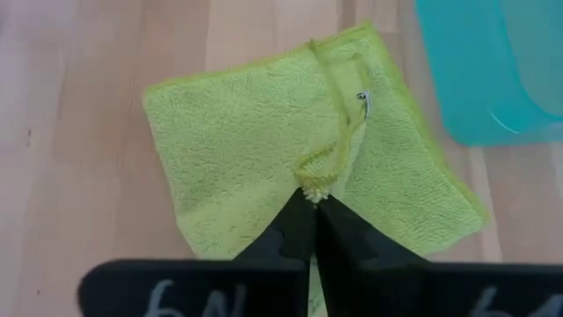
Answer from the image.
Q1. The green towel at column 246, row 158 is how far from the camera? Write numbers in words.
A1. Fifteen centimetres

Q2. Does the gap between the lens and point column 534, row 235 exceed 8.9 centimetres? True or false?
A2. True

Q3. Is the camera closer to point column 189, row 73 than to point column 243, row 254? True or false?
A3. False

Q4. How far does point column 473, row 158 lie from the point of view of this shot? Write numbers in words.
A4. Eighteen centimetres

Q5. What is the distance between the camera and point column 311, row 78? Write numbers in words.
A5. Seventeen centimetres

